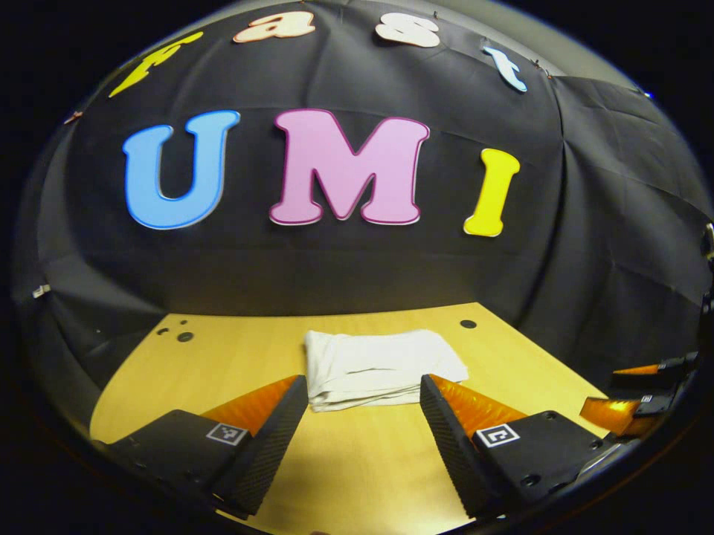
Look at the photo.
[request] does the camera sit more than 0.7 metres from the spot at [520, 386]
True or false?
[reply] False.
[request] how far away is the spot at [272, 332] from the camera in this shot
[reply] 0.583 metres.
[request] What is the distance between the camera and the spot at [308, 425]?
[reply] 0.309 metres.
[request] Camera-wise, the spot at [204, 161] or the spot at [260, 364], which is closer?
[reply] The spot at [204, 161].
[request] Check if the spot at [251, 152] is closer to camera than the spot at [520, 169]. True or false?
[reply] True.
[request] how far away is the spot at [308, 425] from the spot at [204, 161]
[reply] 0.613 metres.
